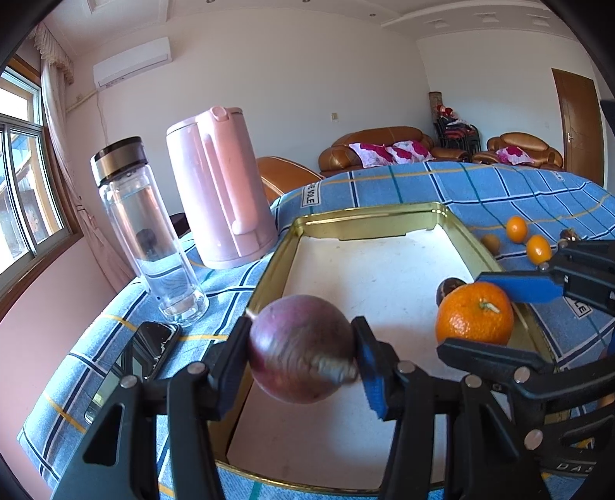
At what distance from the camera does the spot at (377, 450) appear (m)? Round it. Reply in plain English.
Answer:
In camera coordinates, the spot at (377, 450) has a depth of 0.09 m.
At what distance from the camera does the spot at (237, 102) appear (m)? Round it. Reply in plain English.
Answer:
In camera coordinates, the spot at (237, 102) has a depth of 2.03 m.
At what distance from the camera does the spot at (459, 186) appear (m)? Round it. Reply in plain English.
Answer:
In camera coordinates, the spot at (459, 186) has a depth of 0.36 m.
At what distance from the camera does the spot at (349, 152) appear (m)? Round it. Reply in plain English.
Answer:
In camera coordinates, the spot at (349, 152) has a depth of 2.42 m.
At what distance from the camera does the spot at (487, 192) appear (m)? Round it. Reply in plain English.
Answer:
In camera coordinates, the spot at (487, 192) has a depth of 0.34 m.
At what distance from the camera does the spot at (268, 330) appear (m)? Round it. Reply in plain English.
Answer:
In camera coordinates, the spot at (268, 330) has a depth of 0.09 m.
